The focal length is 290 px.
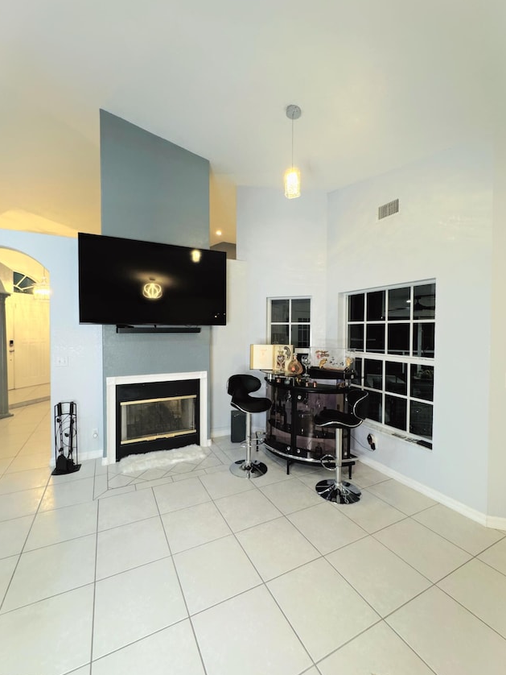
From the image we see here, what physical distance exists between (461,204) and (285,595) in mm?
3201

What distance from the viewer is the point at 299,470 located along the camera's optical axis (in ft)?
10.4

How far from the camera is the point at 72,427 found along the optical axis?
3.20 meters

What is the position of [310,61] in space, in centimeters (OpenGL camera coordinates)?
(43, 207, -219)

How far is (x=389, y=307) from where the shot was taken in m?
3.30

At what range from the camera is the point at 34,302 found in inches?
269

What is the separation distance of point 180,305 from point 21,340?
5.42 metres

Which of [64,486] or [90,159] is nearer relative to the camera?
[64,486]

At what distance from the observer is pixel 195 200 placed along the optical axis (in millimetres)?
3680

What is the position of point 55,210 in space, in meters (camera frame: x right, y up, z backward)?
(-3.59, 2.31, -5.30)

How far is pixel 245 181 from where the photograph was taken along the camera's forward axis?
416 centimetres

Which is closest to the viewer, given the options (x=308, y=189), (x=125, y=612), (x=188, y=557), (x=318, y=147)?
(x=125, y=612)

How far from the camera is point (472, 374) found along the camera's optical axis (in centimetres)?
242

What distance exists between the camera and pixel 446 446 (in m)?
2.59

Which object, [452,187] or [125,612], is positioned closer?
[125,612]

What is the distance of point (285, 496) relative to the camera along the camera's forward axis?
2.65 metres

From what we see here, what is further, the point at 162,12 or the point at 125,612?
the point at 162,12

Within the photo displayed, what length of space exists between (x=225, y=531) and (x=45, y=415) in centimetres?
473

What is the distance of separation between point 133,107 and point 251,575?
4.24 meters

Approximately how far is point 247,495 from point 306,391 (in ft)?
3.82

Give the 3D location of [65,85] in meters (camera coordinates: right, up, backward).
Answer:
(-1.86, 2.49, -2.89)

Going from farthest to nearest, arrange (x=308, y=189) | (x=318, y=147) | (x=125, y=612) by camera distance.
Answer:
(x=308, y=189) > (x=318, y=147) > (x=125, y=612)

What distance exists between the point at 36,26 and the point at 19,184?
3012 millimetres
